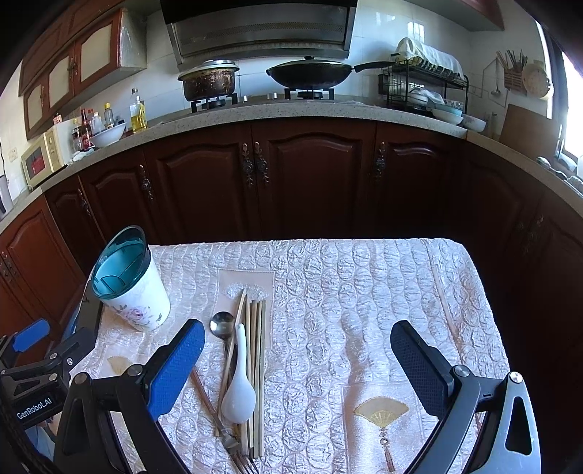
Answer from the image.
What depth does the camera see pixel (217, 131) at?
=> It's roughly 63 centimetres from the lens.
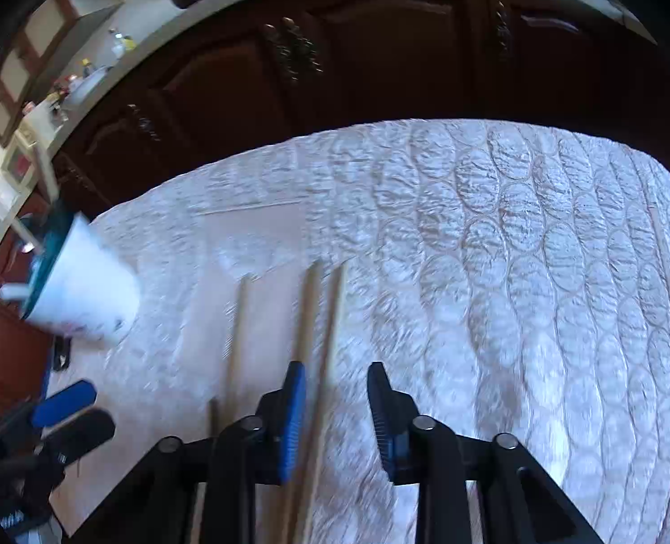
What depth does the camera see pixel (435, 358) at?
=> It's roughly 14 centimetres from the lens.
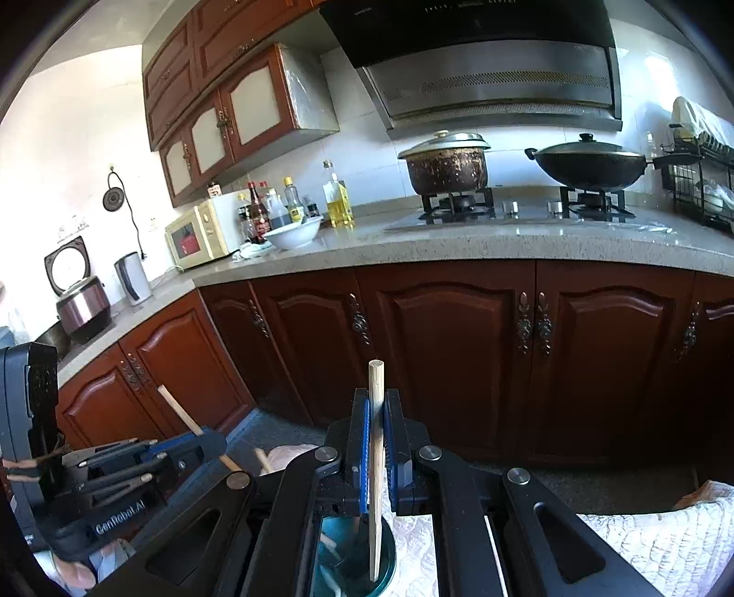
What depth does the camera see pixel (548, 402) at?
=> It's roughly 59 centimetres from the lens.
